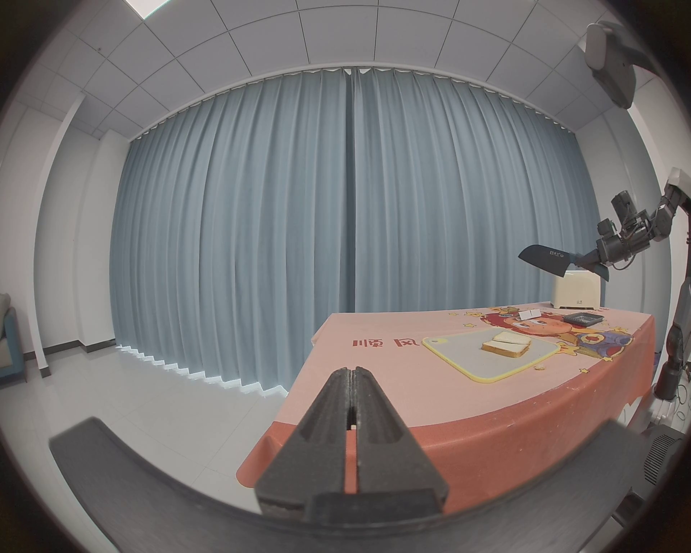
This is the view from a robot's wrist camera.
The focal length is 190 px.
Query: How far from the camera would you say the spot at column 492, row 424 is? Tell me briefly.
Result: The spot at column 492, row 424 sits about 128 mm away.
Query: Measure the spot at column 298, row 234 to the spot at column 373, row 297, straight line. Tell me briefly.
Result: Roughly 584 mm in a straight line.
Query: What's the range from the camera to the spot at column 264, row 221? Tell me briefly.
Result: The depth is 1094 mm.
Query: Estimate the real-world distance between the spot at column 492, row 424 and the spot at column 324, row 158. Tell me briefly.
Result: Approximately 1362 mm.
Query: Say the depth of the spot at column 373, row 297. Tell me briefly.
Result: It's 1119 mm away.
